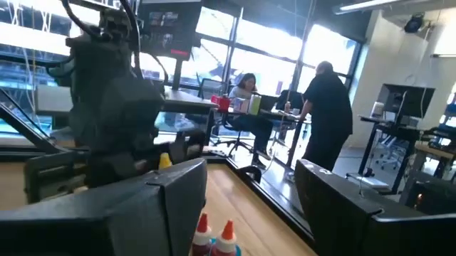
The left-right offset of the bottle @ (201, 244) with respect to the end effector is 2.0 inches left.
As shown by the wrist cam, the gripper reaches the bottle @ (201, 244) in aim by moving down.
Moving straight along its axis, the tool tip reaches the level of the bottle @ (201, 244) after 5.4 inches.
